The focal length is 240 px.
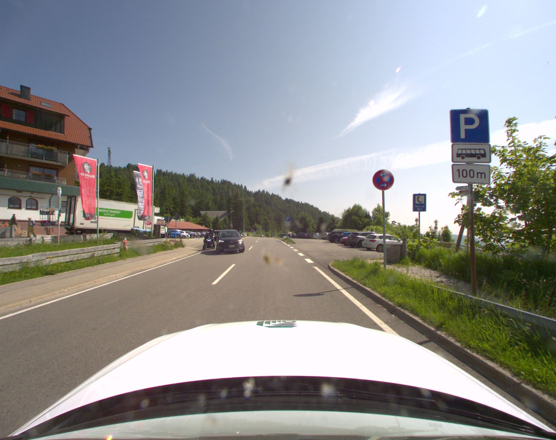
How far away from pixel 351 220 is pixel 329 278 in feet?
174

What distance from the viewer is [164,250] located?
56.3 ft

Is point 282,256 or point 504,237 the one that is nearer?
point 504,237

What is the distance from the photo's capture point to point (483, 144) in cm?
413

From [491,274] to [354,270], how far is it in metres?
3.61

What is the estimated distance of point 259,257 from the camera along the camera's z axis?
44.0 feet

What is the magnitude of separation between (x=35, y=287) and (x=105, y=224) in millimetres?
17503

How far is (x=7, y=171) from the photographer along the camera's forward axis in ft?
82.7

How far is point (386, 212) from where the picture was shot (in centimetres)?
5492

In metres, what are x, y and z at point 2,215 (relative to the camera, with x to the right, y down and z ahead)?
(-27.29, -0.37, 23.45)

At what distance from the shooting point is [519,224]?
704 centimetres

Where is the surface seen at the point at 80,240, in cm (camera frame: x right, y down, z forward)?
(-1282, 132, 1542)

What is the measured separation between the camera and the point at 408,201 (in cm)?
1275

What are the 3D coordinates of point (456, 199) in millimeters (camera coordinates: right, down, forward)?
(5298, -598, 7375)

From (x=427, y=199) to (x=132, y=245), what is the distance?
691 inches

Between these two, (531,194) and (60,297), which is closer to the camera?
(60,297)

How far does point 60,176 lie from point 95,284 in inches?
1190

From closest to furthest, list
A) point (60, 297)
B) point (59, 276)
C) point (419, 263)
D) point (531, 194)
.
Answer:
point (60, 297), point (531, 194), point (59, 276), point (419, 263)

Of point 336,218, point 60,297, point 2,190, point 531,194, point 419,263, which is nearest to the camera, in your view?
point 60,297

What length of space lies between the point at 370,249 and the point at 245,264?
13.3 m

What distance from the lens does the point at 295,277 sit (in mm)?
7656

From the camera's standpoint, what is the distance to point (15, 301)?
17.0 ft

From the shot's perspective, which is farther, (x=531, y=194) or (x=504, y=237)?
(x=504, y=237)
